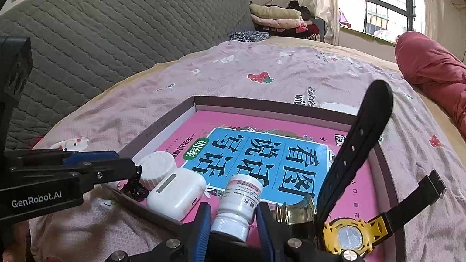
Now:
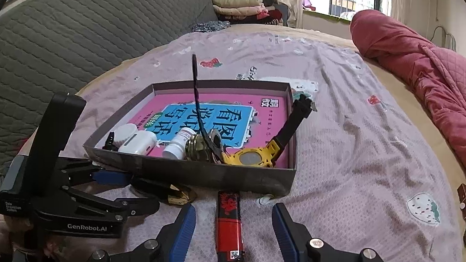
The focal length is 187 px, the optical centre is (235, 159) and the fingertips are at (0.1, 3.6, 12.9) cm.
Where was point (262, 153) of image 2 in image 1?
[364, 231]
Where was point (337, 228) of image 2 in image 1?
out of view
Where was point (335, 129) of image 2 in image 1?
[413, 183]
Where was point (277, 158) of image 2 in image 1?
[379, 242]
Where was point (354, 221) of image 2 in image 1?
out of view
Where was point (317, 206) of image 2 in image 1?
out of view
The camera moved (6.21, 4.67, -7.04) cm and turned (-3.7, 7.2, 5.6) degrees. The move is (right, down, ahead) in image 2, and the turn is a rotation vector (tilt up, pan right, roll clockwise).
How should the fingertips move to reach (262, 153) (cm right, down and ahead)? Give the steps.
Same point in image 1: (364, 231)
Lens distortion: too large to triangulate
Depth ≈ 19.8 cm
Right of the camera ≈ 3.0 cm
Down from the camera ≈ -0.7 cm
Offset = (right, down, depth) - fingertips = (3.0, -0.7, 19.8) - (0.1, 3.6, 12.9) = (2.9, -4.3, 6.9) cm
Is that point where the fingertips would close? no
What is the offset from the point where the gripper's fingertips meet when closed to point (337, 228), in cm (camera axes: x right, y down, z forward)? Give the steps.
Same point in image 1: out of view, so can't triangulate
Depth ≈ 15.0 cm
Right of the camera ≈ 9.8 cm
Down from the camera ≈ 6.6 cm
Offset = (right, down, depth) - fingertips = (9.8, 6.6, 15.0) - (0.1, 3.6, 12.9) = (9.7, 3.0, 2.1) cm
Is that point where the fingertips would close? no
